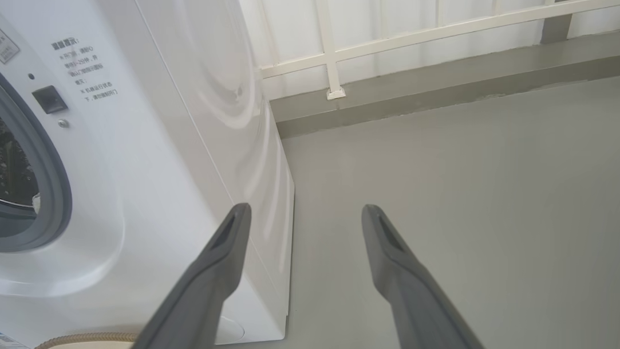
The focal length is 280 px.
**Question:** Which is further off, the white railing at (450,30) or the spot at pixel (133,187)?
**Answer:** Farther: the white railing at (450,30)

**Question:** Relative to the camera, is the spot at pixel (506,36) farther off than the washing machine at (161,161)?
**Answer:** Yes

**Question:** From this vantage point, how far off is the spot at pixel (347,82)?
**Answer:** Close to 1.280 m.

